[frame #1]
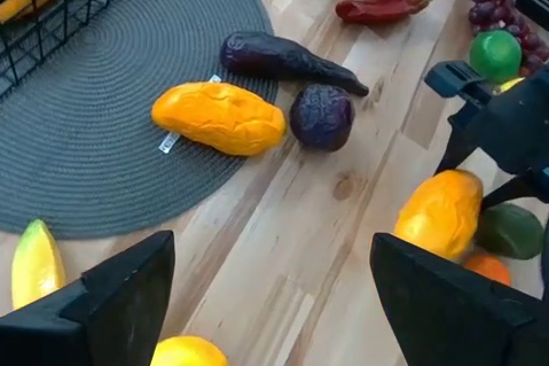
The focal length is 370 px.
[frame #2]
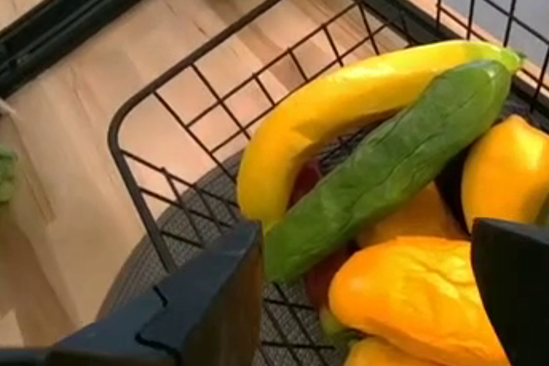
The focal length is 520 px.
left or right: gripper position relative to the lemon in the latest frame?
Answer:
Left
